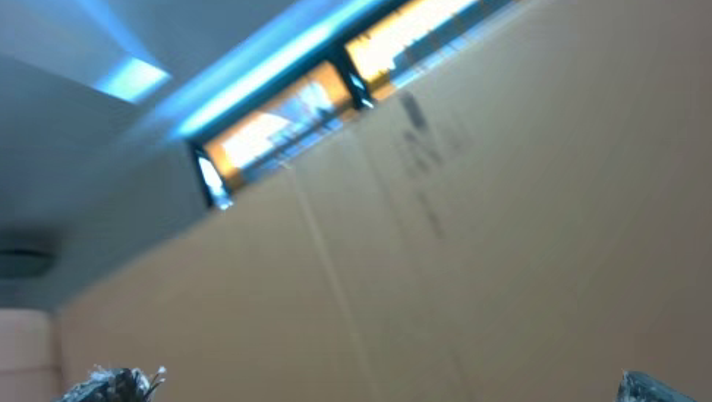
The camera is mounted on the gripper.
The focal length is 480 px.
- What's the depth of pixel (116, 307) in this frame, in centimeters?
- It's 99.6 cm away.
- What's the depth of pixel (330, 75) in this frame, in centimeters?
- It's 231.7 cm away.
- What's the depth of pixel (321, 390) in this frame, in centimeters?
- It's 74.0 cm away.
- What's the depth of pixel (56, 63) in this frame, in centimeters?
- It's 179.3 cm away.
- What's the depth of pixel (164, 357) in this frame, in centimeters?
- It's 90.7 cm away.
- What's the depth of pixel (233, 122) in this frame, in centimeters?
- It's 254.6 cm away.
